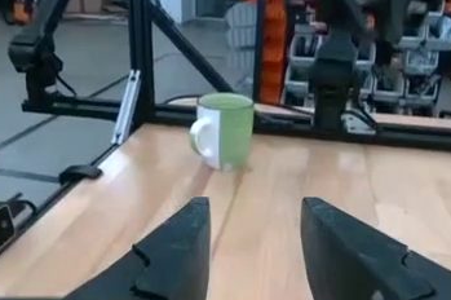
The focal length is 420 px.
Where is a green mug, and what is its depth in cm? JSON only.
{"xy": [221, 127], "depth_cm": 60.9}
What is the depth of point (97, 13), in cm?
512.6
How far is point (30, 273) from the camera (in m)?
0.431
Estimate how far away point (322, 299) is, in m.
0.091
